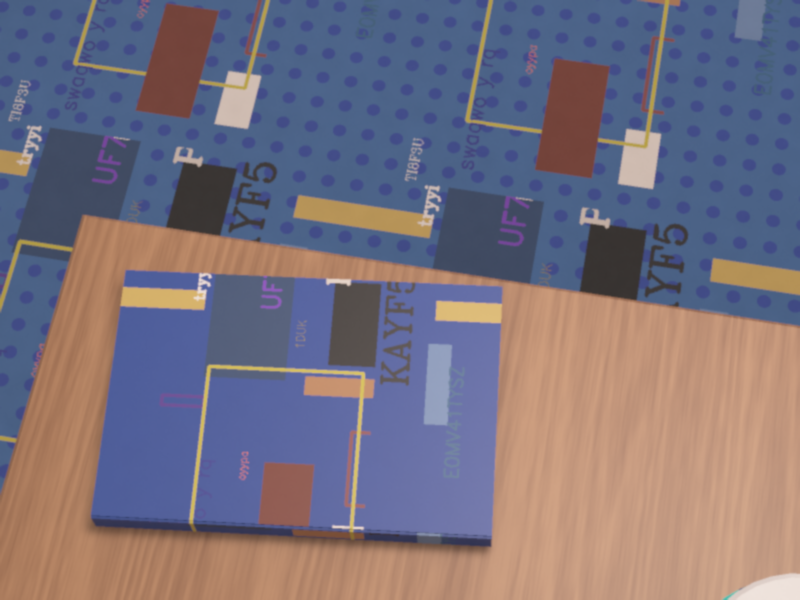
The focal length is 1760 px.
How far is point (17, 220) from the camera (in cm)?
155.8
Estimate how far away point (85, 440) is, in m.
0.77
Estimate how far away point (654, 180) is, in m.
1.55
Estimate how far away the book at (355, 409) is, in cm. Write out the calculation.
True size ~ 16.9 cm
Endpoints: (107, 398), (496, 416)
Size in pixels = sqrt((496 - 107)**2 + (416 - 398)**2) = 389 px
Distance from the camera = focal length * true size / size in pixels = 1760 * 16.9 / 389 = 76.5 cm
